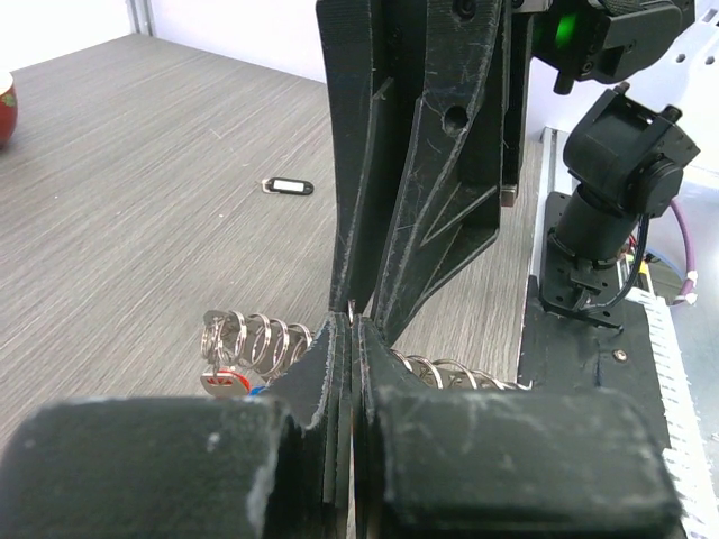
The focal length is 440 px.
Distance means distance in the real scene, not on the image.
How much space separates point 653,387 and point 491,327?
126mm

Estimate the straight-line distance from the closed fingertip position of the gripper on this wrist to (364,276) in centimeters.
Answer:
2.4

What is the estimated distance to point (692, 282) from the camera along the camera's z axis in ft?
1.39

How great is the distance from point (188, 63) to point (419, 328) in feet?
1.94

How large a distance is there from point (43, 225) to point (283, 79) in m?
0.43

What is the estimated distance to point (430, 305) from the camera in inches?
14.44

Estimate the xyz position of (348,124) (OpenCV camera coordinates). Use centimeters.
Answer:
(-0.4, -5.3, 15.7)

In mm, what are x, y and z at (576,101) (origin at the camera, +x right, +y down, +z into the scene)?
(320, -252, 647)

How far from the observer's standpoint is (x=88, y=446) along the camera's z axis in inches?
1.25

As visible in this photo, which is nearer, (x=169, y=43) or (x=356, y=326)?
(x=356, y=326)

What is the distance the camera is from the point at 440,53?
134mm

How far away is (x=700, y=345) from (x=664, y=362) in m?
0.05

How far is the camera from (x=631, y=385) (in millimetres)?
329

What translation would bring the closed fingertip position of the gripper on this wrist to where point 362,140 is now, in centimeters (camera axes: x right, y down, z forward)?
(0.4, -6.5, 0.7)

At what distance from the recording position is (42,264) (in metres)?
0.34

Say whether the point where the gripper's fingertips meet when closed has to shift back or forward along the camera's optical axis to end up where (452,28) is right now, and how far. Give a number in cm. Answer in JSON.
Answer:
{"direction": "back", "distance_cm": 1.9}

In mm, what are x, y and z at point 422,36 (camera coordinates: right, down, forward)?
(21, -79, 147)

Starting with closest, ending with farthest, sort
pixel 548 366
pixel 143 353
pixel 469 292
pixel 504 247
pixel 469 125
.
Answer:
pixel 469 125 → pixel 143 353 → pixel 548 366 → pixel 469 292 → pixel 504 247

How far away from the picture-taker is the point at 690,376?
1.137 ft

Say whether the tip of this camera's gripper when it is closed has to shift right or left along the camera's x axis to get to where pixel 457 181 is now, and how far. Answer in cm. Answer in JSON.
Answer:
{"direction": "right", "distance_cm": 4.1}

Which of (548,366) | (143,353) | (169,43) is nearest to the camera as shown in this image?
(143,353)

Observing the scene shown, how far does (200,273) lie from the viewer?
359 millimetres

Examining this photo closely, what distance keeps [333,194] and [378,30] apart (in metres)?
0.32

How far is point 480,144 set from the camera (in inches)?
6.39

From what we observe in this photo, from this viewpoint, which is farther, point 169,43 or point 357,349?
point 169,43

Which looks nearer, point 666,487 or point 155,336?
point 666,487

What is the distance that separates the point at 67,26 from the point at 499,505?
885 millimetres
